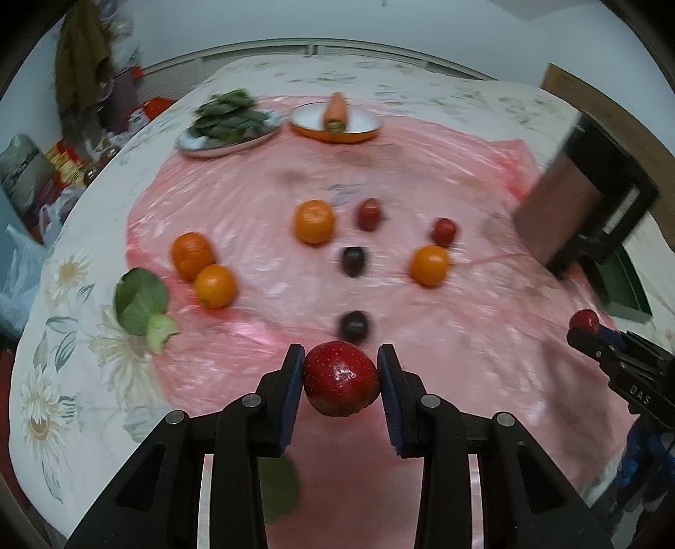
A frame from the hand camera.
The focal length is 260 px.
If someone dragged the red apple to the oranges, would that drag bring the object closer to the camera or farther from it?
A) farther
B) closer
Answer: A
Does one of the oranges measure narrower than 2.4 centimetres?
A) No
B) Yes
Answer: A
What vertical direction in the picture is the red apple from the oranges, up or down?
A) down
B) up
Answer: A
